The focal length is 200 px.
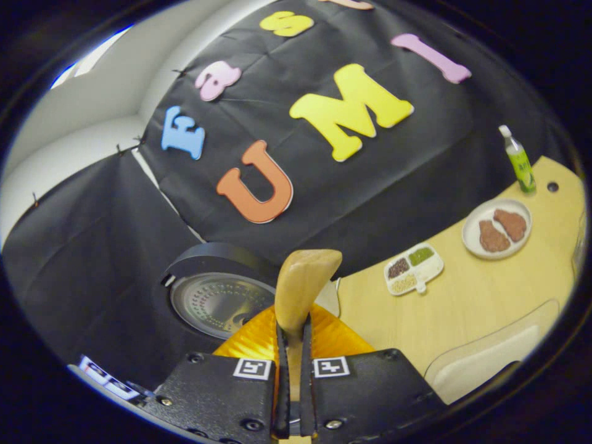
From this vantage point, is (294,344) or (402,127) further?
(402,127)

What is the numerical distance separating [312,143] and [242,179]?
309mm

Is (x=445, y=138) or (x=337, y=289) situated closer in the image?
(x=445, y=138)

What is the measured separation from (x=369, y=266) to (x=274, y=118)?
0.714 metres

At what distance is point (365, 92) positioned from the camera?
49.1 centimetres

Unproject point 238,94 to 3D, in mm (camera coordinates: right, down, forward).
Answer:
(-223, -580, 614)

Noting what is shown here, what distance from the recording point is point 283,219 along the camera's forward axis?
0.747m

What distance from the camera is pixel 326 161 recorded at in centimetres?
63.1

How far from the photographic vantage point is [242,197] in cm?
76.7

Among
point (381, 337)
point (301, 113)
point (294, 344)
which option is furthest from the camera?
point (301, 113)

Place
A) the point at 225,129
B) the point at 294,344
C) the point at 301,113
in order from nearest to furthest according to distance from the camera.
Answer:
the point at 294,344
the point at 301,113
the point at 225,129

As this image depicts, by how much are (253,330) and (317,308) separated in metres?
0.048

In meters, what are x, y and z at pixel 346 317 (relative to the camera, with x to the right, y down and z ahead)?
(0.145, 0.308, 0.495)

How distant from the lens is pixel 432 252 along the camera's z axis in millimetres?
460

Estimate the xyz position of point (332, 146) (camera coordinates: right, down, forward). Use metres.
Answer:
(0.123, -0.283, 0.610)

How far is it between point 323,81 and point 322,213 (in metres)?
0.545

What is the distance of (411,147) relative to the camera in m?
0.514

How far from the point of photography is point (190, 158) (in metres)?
0.786

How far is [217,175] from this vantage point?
76.6cm

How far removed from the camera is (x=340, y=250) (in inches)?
28.49

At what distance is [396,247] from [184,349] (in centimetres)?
105.2

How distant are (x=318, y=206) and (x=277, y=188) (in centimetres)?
16.8

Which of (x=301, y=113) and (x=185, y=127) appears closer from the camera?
(x=301, y=113)
